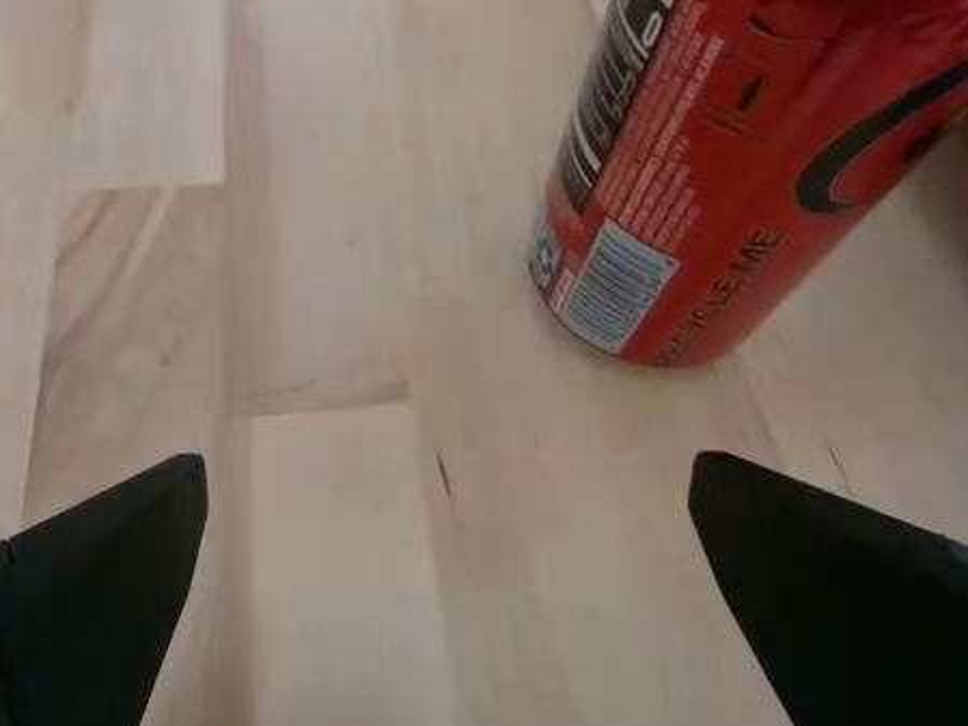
**Question:** Are my fingertips within 0.03 meters of the red cola can?
1. Yes
2. No
**Answer:** 2.

